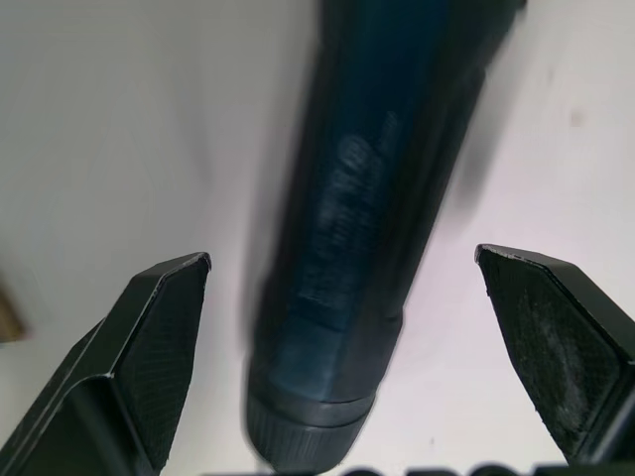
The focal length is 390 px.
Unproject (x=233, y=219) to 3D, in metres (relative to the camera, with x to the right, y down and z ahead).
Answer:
(-0.027, -0.005, 0.128)

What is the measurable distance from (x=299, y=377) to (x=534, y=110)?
0.10 m

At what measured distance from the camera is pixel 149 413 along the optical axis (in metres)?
0.07

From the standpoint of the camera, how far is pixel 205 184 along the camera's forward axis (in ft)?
0.41

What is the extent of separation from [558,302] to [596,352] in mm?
11

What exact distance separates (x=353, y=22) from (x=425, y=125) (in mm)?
27

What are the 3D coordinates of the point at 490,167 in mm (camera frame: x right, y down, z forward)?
(52, -20, 114)

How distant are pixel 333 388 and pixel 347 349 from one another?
0.01 metres

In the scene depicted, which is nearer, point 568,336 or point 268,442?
point 568,336

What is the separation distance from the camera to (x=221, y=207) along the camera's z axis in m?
0.13

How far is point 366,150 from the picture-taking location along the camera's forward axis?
3.34 inches

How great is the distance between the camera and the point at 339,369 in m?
0.10

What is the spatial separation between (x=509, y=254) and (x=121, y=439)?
8.5 centimetres

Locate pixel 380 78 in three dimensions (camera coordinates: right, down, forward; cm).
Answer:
(1.4, -3.3, 8.1)

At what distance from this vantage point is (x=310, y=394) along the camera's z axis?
0.323ft

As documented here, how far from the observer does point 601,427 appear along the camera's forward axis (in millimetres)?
61

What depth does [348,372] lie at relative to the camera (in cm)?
10.4

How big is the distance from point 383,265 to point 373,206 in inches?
0.63

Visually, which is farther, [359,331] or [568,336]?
[359,331]

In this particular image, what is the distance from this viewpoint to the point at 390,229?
0.09m
